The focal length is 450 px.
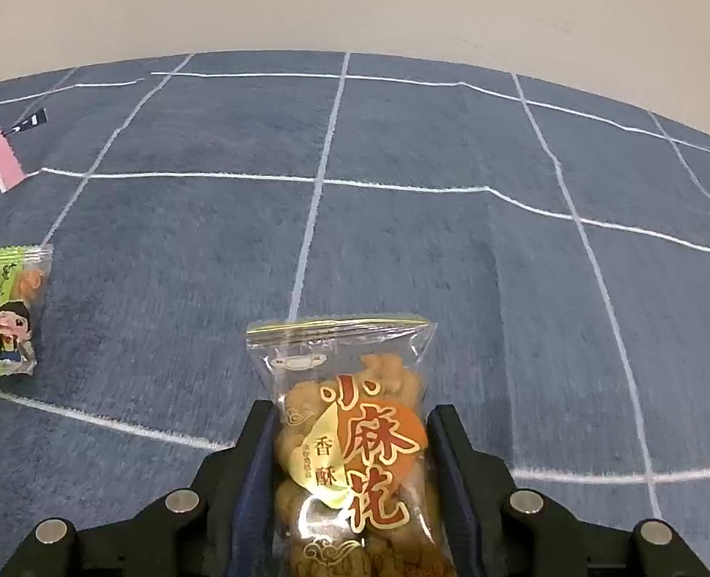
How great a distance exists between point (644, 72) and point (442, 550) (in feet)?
1.213

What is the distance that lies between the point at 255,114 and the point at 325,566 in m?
0.231

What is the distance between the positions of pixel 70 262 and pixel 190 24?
0.790 feet

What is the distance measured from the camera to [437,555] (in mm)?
87

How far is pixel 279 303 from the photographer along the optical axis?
156 mm

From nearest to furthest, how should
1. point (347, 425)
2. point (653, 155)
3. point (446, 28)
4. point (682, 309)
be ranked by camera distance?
point (347, 425)
point (682, 309)
point (653, 155)
point (446, 28)

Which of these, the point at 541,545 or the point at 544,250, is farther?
the point at 544,250

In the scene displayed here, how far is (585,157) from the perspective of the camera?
0.771ft

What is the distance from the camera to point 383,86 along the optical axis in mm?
273

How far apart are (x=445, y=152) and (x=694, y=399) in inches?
6.55

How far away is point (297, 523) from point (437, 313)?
89mm

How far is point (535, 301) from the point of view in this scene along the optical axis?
16.2cm

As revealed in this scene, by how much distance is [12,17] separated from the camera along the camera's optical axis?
0.914 ft

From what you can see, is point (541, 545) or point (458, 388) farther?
point (458, 388)

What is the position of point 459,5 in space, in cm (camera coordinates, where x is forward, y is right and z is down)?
(27.6, 7.6, -20.5)

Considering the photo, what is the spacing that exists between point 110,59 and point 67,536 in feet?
1.284

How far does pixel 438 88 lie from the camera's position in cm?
27.6

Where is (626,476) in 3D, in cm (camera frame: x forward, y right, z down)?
(11.6, 8.7, 5.9)

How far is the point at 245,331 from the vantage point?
0.148 meters

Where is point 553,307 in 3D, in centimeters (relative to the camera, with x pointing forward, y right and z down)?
(16.1, 7.6, 0.7)

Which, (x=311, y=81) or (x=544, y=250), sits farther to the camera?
(x=311, y=81)

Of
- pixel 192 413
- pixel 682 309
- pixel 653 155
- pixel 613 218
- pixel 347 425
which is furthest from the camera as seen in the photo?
pixel 653 155

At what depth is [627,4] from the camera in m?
0.245
